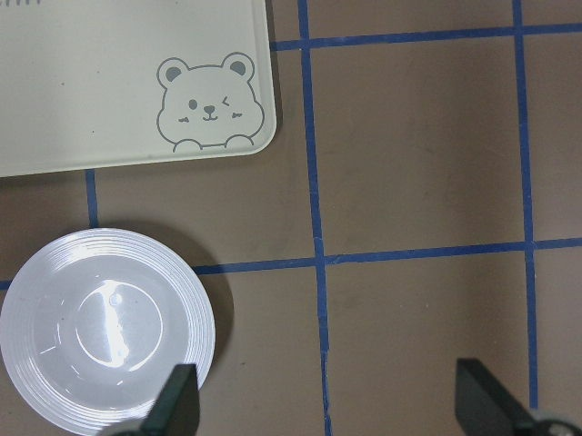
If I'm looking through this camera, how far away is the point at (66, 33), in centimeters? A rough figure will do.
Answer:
approximately 45 cm
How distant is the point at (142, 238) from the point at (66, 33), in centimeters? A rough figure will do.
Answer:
approximately 24 cm
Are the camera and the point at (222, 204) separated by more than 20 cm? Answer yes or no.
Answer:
yes
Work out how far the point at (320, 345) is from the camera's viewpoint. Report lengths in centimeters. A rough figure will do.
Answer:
approximately 48 cm
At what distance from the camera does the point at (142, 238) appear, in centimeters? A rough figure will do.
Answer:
approximately 44 cm
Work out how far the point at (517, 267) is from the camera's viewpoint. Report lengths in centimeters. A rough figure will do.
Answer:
approximately 48 cm
